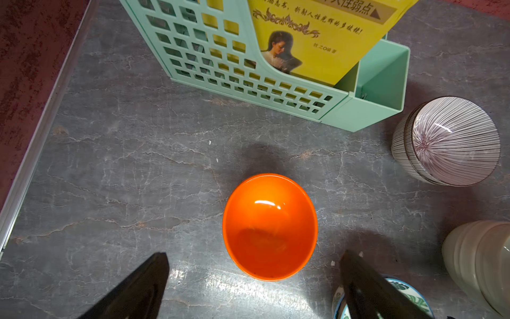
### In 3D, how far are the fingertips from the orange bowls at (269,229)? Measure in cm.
16.1 centimetres

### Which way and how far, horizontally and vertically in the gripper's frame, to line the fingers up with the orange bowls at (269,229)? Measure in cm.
2.2 centimetres to the right and 10.7 centimetres down

